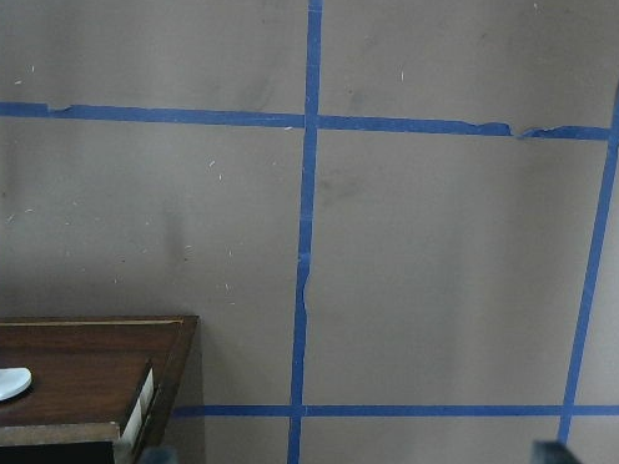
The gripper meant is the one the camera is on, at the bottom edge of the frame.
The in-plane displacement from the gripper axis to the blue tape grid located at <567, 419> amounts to 215 millimetres to the right and 130 millimetres down.
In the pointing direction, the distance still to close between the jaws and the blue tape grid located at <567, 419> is 340 millimetres.
